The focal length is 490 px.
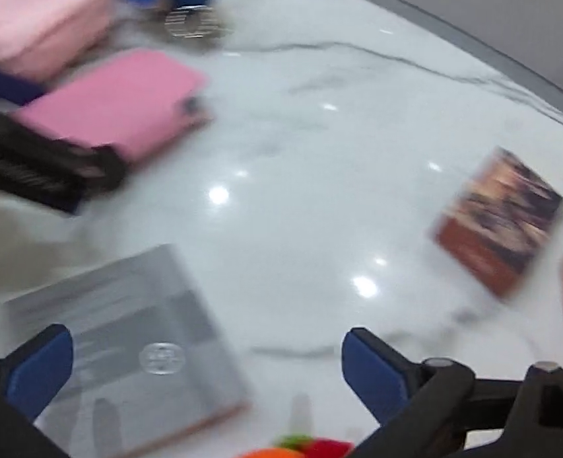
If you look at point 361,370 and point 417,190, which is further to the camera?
point 417,190

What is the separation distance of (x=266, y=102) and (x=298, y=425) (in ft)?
0.667

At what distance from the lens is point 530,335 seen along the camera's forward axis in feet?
0.811

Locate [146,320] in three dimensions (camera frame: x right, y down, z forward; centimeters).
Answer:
(-5.5, 3.8, 19.7)

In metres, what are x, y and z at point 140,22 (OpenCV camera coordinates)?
(-0.106, -0.161, 0.352)

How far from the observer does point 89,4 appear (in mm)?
287

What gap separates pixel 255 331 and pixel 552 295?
0.183 meters

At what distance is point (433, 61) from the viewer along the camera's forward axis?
0.389 meters

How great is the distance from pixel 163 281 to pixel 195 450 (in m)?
0.073

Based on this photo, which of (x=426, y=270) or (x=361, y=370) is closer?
(x=361, y=370)

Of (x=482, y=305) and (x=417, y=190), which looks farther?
(x=417, y=190)

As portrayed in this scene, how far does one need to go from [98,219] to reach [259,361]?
0.107 m

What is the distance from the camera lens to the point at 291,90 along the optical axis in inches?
12.94

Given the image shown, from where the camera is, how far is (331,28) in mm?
390

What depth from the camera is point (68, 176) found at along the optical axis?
0.173 metres

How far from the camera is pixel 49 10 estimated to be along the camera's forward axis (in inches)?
10.82

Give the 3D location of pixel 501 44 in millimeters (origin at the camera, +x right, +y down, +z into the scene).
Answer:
(649, -516, 1263)

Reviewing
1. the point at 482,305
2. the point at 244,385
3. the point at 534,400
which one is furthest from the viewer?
the point at 482,305

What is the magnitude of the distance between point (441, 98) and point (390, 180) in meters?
0.111

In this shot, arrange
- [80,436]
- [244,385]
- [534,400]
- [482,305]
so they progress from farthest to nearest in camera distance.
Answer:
[482,305], [244,385], [80,436], [534,400]

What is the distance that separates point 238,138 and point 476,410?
9.11 inches

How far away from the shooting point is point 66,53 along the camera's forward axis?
0.935 feet

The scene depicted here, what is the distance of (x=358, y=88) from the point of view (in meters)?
0.344
